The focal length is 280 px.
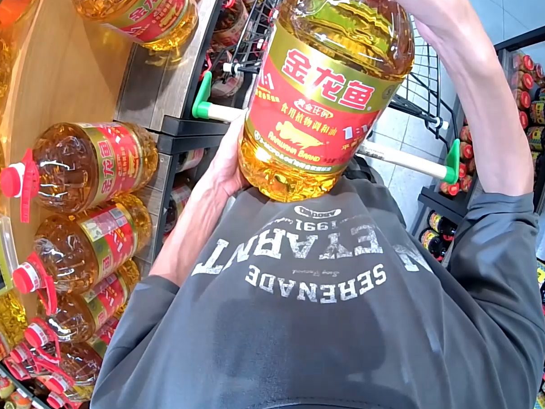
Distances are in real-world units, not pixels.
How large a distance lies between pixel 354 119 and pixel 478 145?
0.134 m

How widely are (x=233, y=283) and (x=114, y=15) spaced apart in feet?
1.384

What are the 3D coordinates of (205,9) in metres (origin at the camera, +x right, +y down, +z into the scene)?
(-0.142, -0.431, 0.491)

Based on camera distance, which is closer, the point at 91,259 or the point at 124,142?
the point at 91,259

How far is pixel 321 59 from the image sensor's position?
0.723 feet

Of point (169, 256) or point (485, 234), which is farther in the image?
point (169, 256)

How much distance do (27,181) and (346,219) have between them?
388 mm

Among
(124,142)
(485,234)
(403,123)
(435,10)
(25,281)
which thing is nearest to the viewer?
(435,10)

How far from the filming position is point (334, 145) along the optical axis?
28.9 cm

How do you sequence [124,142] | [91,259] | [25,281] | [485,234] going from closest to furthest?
[485,234] < [25,281] < [91,259] < [124,142]

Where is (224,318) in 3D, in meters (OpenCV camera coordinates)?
(-0.035, 0.088, 0.199)

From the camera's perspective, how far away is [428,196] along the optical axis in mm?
1308

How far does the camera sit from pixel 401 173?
1.388m

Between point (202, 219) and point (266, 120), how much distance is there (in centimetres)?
18.6

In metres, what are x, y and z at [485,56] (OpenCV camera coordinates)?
(0.143, -0.092, 0.121)

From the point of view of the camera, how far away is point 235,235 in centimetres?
33.9

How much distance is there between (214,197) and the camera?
0.405 m

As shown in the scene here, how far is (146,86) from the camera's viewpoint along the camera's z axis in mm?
539

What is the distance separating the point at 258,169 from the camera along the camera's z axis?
1.233ft

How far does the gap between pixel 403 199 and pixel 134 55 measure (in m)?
1.397

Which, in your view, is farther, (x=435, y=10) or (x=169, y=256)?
(x=169, y=256)

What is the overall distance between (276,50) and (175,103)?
37.4 centimetres

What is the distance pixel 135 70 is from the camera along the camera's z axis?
1.743ft
